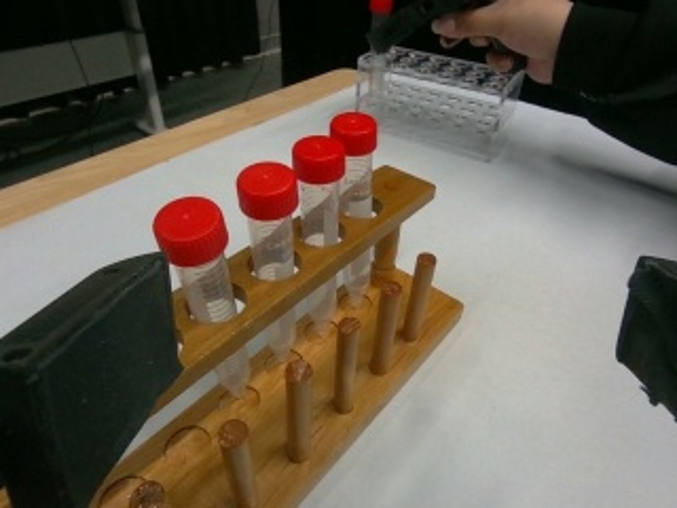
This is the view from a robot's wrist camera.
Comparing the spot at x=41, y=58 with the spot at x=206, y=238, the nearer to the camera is the spot at x=206, y=238.
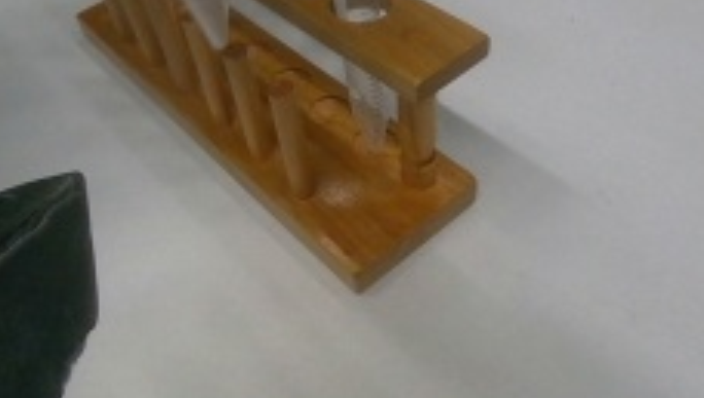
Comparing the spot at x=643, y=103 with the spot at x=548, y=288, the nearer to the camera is the spot at x=548, y=288.
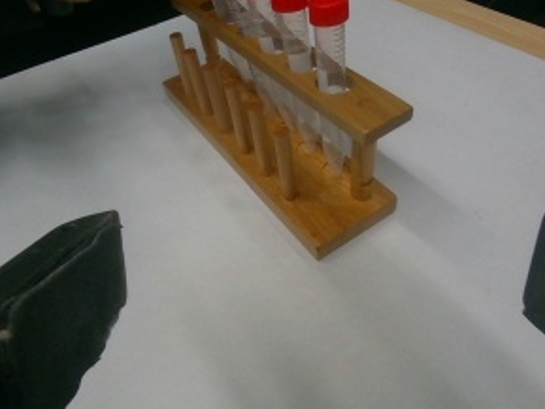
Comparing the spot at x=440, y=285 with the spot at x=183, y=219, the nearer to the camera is the spot at x=440, y=285.
